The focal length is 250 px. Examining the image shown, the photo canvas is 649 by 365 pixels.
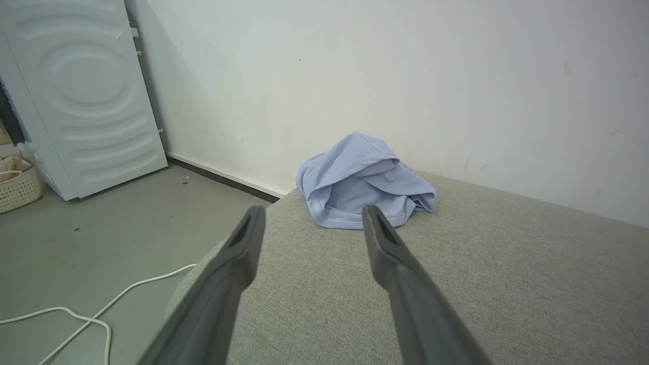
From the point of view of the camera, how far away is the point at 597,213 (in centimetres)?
51.5

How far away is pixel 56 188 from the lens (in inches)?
40.92

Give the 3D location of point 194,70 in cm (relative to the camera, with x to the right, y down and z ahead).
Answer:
(-55.4, -45.7, 106.5)

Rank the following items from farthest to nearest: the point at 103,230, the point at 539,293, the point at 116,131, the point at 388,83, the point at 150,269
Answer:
the point at 116,131 > the point at 103,230 > the point at 150,269 > the point at 388,83 > the point at 539,293

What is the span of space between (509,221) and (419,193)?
0.139m

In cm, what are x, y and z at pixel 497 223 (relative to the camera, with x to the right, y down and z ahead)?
(25.4, 6.9, 35.8)

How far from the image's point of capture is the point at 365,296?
0.267m

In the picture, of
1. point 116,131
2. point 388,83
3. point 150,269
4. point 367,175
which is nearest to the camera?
point 367,175

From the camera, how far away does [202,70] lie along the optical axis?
1035mm

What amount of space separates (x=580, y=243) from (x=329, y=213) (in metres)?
0.341

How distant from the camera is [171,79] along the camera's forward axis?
118.8cm

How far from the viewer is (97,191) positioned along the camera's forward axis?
116.4 centimetres

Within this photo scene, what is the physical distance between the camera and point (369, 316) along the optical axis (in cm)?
24.9

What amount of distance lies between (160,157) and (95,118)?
0.357 metres

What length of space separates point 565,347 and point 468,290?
88 mm

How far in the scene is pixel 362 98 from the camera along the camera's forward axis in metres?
0.712

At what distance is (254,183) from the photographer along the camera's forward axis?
116.4 centimetres

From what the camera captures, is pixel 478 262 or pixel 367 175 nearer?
pixel 478 262

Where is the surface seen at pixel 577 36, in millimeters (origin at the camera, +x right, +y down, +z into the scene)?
(473, -259, 432)

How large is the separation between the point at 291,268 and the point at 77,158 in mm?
1287

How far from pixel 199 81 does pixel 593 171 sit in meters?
1.312

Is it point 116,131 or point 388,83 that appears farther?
point 116,131

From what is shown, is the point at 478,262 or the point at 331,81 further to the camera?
the point at 331,81
